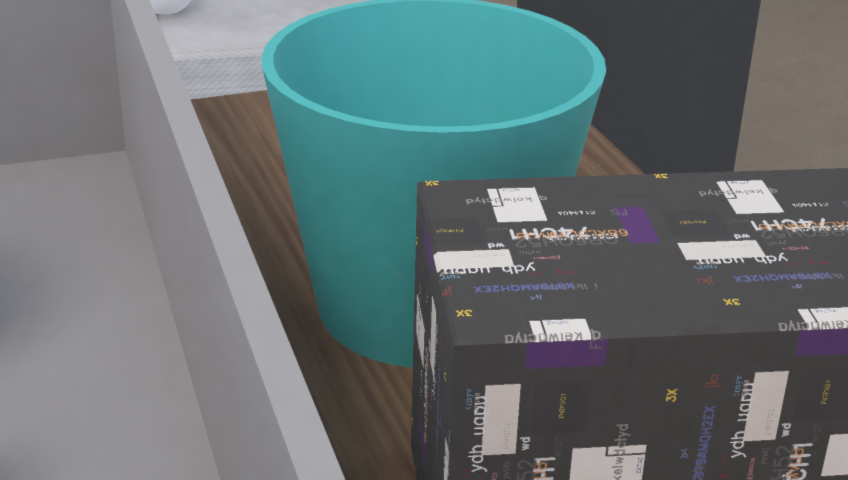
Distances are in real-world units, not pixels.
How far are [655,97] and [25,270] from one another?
1.691m

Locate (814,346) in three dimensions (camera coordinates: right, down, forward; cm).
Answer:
(7.2, 2.0, 24.6)

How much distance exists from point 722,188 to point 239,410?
11.4cm

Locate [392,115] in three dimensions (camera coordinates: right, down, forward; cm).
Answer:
(-0.9, -3.6, 38.9)

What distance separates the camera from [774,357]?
0.246m

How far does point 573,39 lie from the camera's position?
35.8 cm

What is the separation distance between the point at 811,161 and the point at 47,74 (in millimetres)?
2179

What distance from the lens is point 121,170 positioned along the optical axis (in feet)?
1.452

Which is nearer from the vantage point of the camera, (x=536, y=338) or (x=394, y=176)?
(x=536, y=338)

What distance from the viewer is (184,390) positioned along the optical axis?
340 mm

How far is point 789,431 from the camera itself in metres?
0.256

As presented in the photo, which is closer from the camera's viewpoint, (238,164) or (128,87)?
(128,87)

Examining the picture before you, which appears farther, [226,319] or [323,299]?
[323,299]

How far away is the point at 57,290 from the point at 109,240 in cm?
3.0

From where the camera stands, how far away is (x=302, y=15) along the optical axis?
4.557 feet

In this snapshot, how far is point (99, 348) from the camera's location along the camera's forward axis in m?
0.355

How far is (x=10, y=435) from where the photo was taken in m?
0.323
